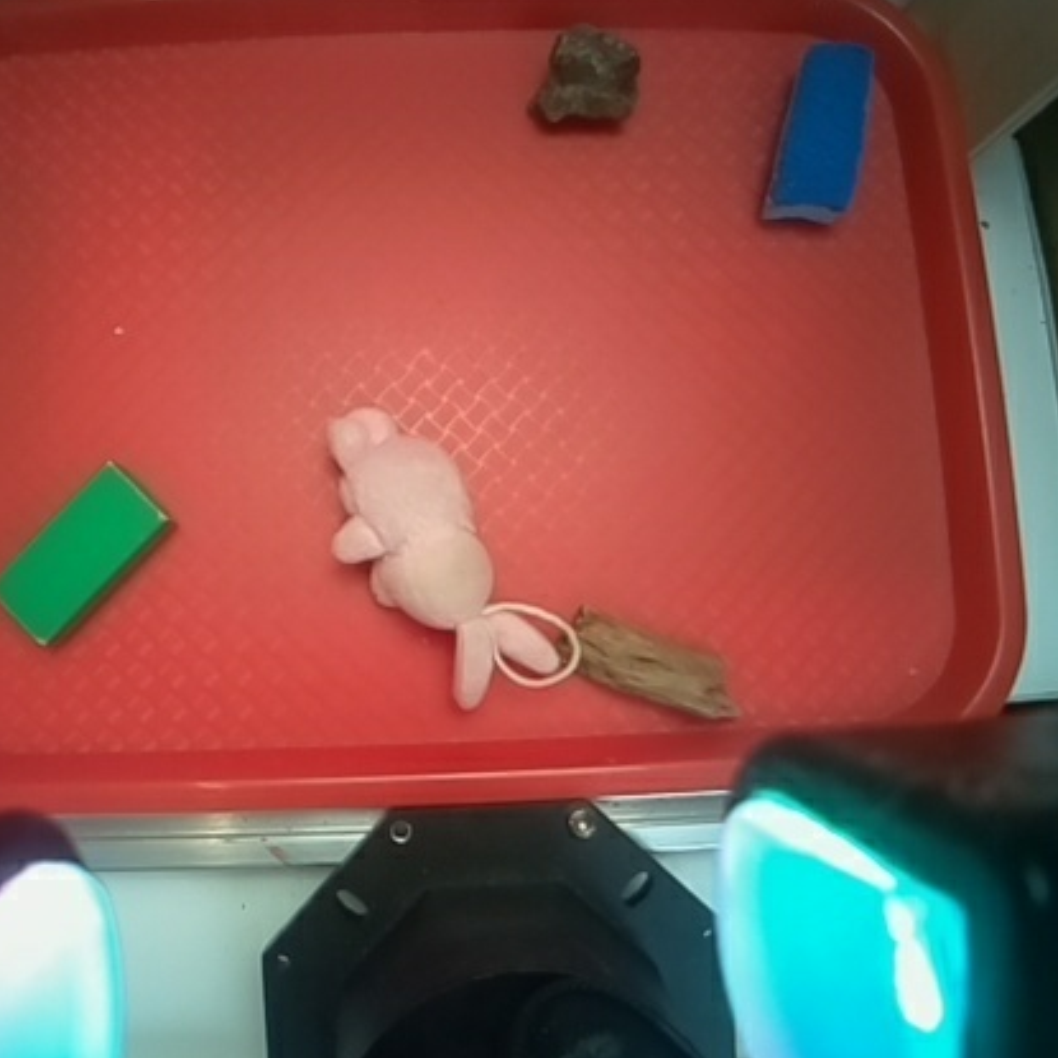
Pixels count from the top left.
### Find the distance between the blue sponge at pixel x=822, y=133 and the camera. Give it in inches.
Around 11.6 in.

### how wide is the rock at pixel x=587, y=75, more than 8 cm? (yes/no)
No.

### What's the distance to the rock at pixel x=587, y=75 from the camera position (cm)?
Around 29.9 cm.

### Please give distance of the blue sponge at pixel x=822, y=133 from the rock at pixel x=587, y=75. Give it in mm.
Around 88 mm.

